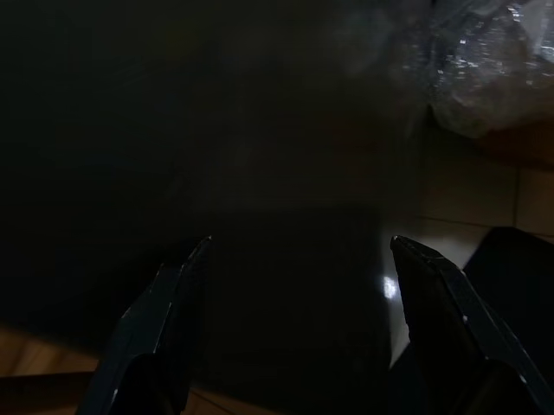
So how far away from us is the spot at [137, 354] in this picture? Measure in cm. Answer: 6.4 centimetres
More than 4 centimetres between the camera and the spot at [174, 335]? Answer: Yes
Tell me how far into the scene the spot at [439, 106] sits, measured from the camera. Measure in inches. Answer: 22.3 inches
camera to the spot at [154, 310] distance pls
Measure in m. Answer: 0.072 metres
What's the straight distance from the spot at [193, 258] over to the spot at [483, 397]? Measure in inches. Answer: 2.7 inches
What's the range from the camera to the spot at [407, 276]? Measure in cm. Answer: 9.8 centimetres
